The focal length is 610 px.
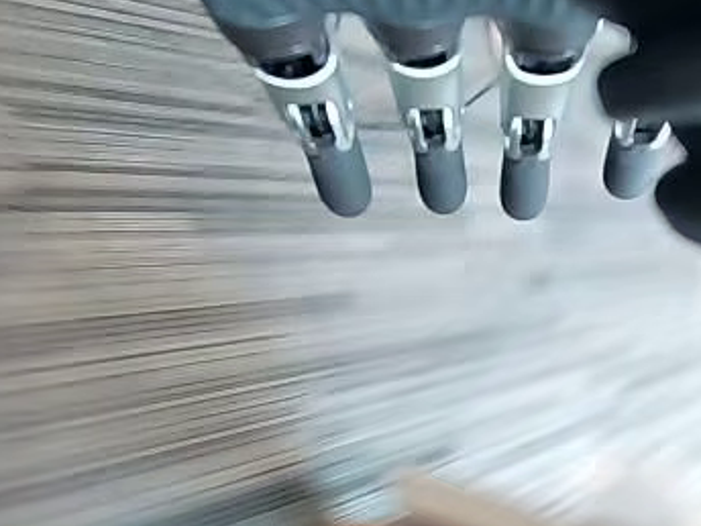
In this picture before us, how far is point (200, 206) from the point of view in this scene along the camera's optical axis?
0.66 m

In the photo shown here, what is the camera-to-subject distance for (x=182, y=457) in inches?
26.41

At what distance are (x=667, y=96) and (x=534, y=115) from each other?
0.11m

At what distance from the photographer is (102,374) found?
0.63m

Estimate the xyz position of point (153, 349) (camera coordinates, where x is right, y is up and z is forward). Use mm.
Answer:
(-184, -86, 648)

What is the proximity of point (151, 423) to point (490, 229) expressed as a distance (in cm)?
46.6

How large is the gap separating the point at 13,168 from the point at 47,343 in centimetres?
15.1

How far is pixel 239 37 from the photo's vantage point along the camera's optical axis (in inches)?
4.92

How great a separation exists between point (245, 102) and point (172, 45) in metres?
0.08

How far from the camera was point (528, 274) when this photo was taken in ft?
2.79

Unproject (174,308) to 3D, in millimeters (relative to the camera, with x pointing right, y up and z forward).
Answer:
(-166, -47, 652)

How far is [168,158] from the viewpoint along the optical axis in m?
0.64

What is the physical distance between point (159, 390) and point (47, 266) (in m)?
0.15

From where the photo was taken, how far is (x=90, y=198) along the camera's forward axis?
0.61 m

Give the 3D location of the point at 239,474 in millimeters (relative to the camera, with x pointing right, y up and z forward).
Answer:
(-117, -231, 700)

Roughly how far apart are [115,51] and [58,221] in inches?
6.19

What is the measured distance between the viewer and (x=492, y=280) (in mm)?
830

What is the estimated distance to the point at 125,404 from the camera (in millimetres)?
641
